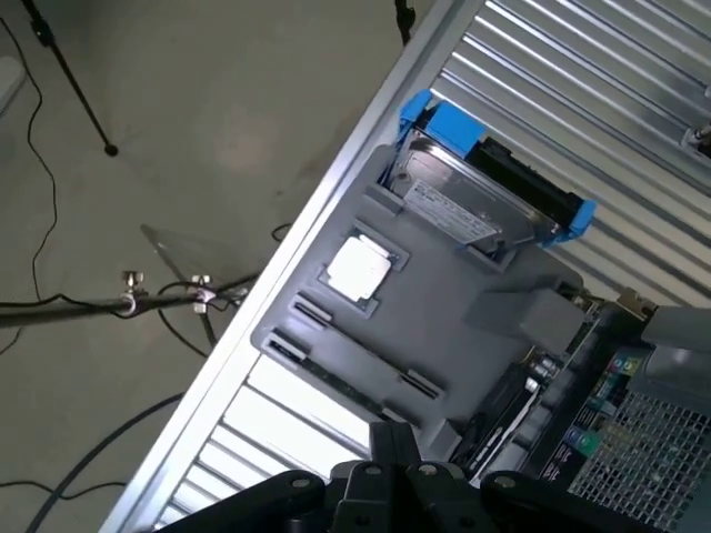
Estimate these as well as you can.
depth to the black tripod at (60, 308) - 379 mm.
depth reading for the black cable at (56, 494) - 430 mm.
